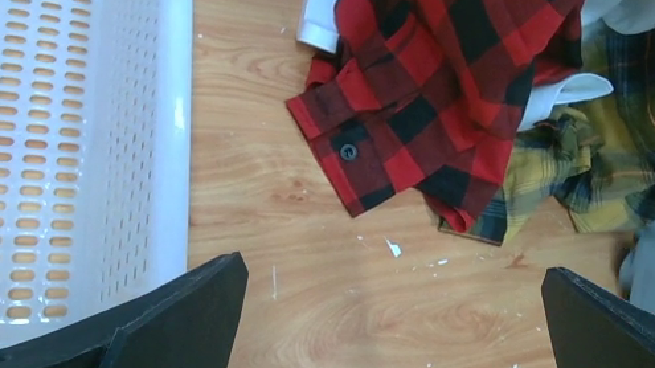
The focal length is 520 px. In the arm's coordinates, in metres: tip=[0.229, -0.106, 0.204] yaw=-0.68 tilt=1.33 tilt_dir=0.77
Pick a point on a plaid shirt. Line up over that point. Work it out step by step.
Plaid shirt: at (461, 0)
Where the gripper would land: (248, 359)
Error right in the image ≈ 0.067 m
Error up in the image ≈ 0.194 m
Image right, in the arm's axes = (cos(yaw), sin(yaw)) = (cos(-0.68), sin(-0.68)) = (0.778, -0.629)
Image up, in the arm's axes = (-sin(yaw), cos(yaw)) = (0.629, 0.778)
Move = error right · image right + error up · image up = 0.067 · (0.778, -0.629) + 0.194 · (0.629, 0.778) = (0.174, 0.109) m
Target = tip + move = (0.229, -0.106) + (0.174, 0.109) = (0.403, 0.003) m
Length of the move = √(0.174² + 0.109²) = 0.205 m
Lined up already (within 0.02 m)? 0.205 ≥ 0.02, so no
